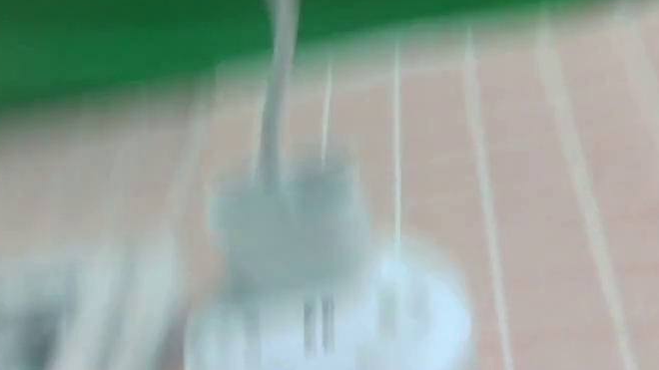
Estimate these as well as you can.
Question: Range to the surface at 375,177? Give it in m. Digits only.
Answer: 0.539

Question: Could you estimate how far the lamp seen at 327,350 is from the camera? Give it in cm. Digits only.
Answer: 39.8

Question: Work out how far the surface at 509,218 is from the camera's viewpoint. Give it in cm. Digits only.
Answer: 48.0

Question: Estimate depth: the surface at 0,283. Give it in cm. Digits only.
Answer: 48.2

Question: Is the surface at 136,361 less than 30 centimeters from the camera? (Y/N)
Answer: N.

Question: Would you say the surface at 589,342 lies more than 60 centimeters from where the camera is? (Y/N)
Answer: N.

